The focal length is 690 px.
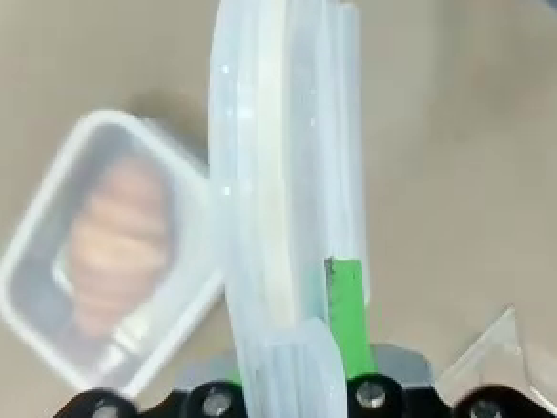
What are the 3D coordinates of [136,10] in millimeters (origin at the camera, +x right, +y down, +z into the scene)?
(-105, -143, 484)

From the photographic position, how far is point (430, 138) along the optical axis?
1.362 feet

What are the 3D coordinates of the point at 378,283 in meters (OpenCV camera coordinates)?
(0.064, 0.048, 0.439)

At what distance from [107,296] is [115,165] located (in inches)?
4.00

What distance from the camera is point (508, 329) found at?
41.5 centimetres

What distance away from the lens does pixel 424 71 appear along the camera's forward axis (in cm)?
41.0

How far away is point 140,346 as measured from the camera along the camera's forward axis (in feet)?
1.681

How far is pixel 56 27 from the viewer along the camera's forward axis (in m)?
0.514

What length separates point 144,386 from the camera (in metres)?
0.520

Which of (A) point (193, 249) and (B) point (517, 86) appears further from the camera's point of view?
(A) point (193, 249)

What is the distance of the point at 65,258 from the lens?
0.536 meters

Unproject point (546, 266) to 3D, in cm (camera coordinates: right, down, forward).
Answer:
(16.3, 3.7, 40.0)

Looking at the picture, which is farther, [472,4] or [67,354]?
[67,354]

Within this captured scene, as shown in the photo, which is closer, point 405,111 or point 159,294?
point 405,111

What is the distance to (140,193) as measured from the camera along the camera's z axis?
50.0 centimetres

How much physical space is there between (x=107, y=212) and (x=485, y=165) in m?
0.277

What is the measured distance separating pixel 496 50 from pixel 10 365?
0.478 meters

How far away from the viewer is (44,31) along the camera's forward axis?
20.41 inches

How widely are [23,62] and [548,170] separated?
40.6 centimetres

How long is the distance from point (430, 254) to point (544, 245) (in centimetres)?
7.2

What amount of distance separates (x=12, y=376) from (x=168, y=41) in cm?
33.1
